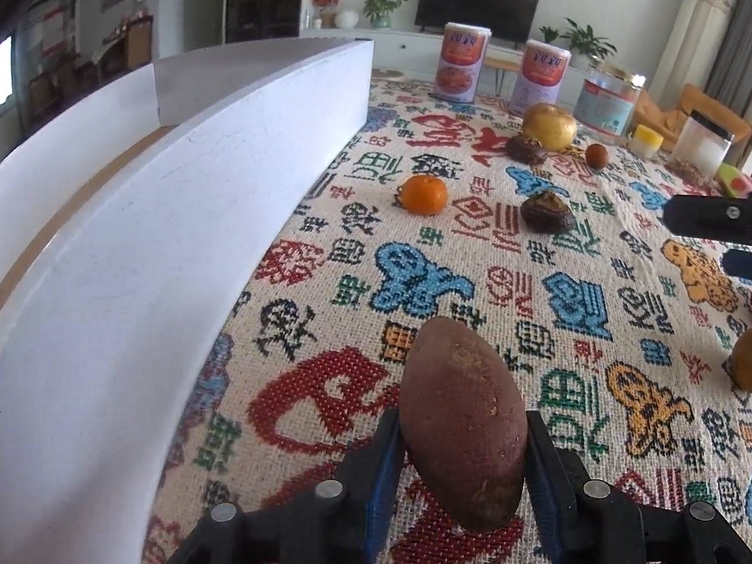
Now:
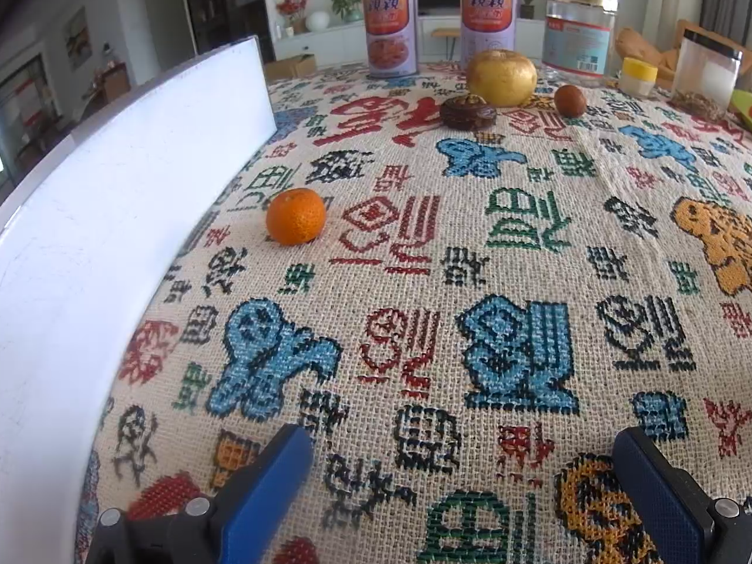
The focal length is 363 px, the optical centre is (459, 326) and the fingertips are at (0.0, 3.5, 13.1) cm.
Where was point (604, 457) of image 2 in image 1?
[628, 365]
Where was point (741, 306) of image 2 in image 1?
[702, 310]
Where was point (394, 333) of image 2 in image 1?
[506, 282]
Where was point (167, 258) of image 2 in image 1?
[296, 199]
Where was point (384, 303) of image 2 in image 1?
[496, 263]
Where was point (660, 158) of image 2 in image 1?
[656, 210]
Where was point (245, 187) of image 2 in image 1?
[354, 161]
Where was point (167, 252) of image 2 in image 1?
[298, 195]
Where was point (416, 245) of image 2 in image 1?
[508, 234]
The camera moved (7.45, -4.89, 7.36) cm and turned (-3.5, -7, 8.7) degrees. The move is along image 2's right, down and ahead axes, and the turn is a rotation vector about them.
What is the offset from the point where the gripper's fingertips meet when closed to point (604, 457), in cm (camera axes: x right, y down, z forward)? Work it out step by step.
Same point in image 1: (628, 365)
Lens distortion: too large to triangulate
Depth ≈ 10.8 cm
Right of the camera ≈ 4.8 cm
Down from the camera ≈ 4.3 cm
Offset = (right, down, depth) − fingertips = (4.8, 4.3, 10.8) − (0.0, 3.5, 13.1) = (4.8, 0.8, -2.3) cm
Is that point where the fingertips would close? maybe
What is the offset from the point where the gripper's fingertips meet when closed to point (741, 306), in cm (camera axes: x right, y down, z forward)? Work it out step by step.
Same point in image 1: (702, 310)
Lens distortion: too large to triangulate
Depth ≈ 14.7 cm
Right of the camera ≈ 14.7 cm
Down from the camera ≈ -1.0 cm
Offset = (right, down, depth) − fingertips = (14.7, -1.0, 14.7) − (0.0, 3.5, 13.1) = (14.7, -4.5, 1.6) cm
Is that point where the fingertips would close? no
